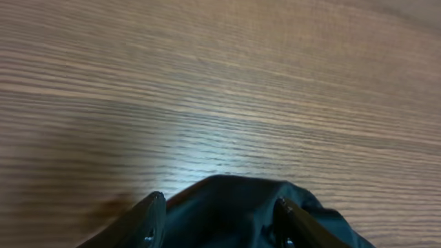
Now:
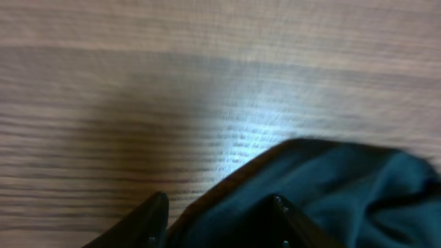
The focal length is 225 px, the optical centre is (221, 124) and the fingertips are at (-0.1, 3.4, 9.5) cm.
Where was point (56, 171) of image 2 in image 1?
out of view
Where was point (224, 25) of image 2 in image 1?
[161, 82]
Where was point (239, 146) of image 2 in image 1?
[169, 181]
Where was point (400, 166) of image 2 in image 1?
[287, 193]
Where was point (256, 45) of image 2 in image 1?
[187, 98]
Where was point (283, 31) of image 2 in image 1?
[209, 88]
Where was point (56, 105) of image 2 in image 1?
out of view
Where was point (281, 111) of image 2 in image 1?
[205, 152]
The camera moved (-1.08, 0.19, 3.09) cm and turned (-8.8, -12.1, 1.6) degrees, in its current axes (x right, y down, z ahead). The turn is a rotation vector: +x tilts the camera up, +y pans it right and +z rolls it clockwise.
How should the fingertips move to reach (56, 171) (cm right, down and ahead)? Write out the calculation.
Same point in image 1: out of view, so can't triangulate
Estimated depth: about 10.6 cm
Right of the camera = (x - centre x) * depth / focal length = (56 - 221) * 10.6 / 225 = -7.8 cm
Down from the camera = (y - centre y) * depth / focal length = (171 - 124) * 10.6 / 225 = 2.2 cm
Offset = (right, down, depth) - fingertips = (-7.8, 2.2, 10.6) - (-0.1, 3.4, 9.5) = (-7.7, -1.2, 1.1) cm
Between the fingers? no
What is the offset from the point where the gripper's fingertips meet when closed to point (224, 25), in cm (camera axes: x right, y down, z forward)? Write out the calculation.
Same point in image 1: (161, 82)
Lens distortion: small
With the camera's turn undone = (161, 82) rotated by (8.8, 12.1, -1.6) degrees = (207, 48)
Disparity in y = 48 - 25 = 23 px
Pixels from centre = 48 - 124 = -76 px
Depth = (focal length * move down - pixels from centre * move ahead) / disparity = (225 * 0.19 - (-76) * 3.09) / 23 = (42.75 - (-234.84)) / 23 = 277.59 / 23 = 12.1 cm
Right of the camera = (x - centre x) * depth / focal length = (224 - 221) * 12.1 / 225 = 0.2 cm
Down from the camera = (y - centre y) * depth / focal length = (25 - 124) * 12.1 / 225 = -5.3 cm
Offset = (right, down, depth) - fingertips = (0.2, -5.3, 12.1) - (-0.1, 3.4, 9.5) = (0.3, -8.7, 2.6) cm
Between the fingers? no
